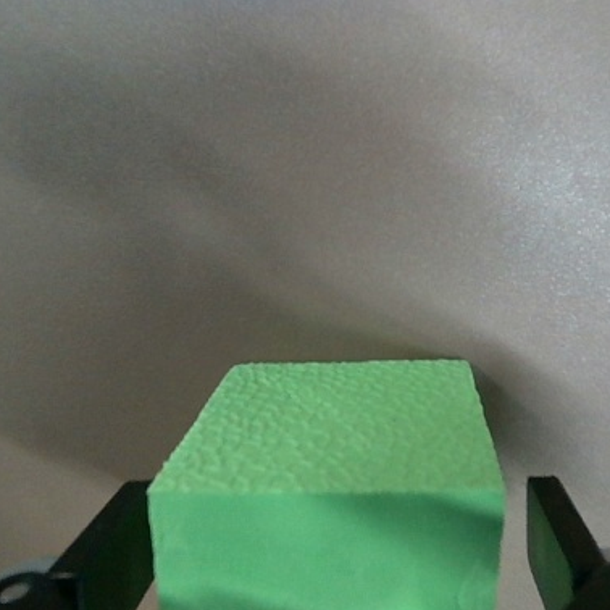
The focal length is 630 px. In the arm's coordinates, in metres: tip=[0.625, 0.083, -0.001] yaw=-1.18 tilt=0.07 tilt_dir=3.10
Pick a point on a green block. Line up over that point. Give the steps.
Green block: pixel (326, 505)
Spot straight below the gripper: (345, 480)
Error right in the image ≈ 0.002 m
Error up in the image ≈ 0.029 m (as if seen from straight overhead; perspective puts the point's pixel below the landing spot)
Image right, in the arm's axes = (cos(yaw), sin(yaw)) = (cos(-1.18), sin(-1.18)) = (0.381, -0.925)
Image up, in the arm's axes = (-sin(yaw), cos(yaw)) = (0.925, 0.381)
Move = error right × image right + error up × image up = 0.002 × (0.381, -0.925) + 0.029 × (0.925, 0.381) = (0.028, 0.009) m
Goal = tip + move = (0.625, 0.083) + (0.028, 0.009) = (0.653, 0.092) m
Distance to move = √(0.028² + 0.009²) = 0.029 m
Lined up before moving (within 0.02 m)? 0.029 ≥ 0.02, so no
